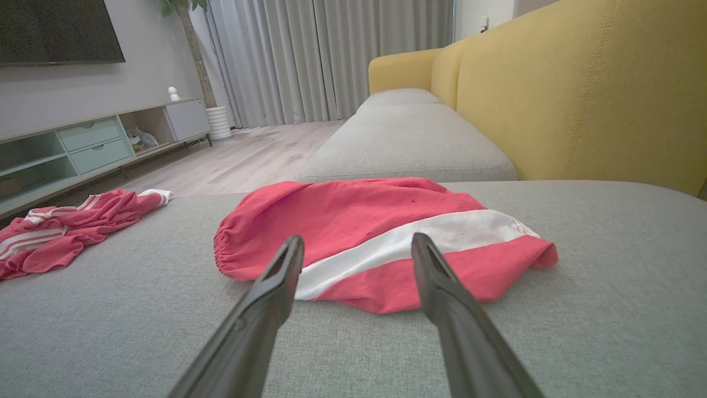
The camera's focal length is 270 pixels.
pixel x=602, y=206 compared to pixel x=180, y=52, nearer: pixel x=602, y=206
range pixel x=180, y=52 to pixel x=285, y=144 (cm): 170.5
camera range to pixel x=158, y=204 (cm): 48.6
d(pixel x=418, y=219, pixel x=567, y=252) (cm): 15.1
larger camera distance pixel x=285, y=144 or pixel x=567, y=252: pixel x=285, y=144
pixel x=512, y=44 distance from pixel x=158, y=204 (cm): 96.8
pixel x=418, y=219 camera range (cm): 24.5
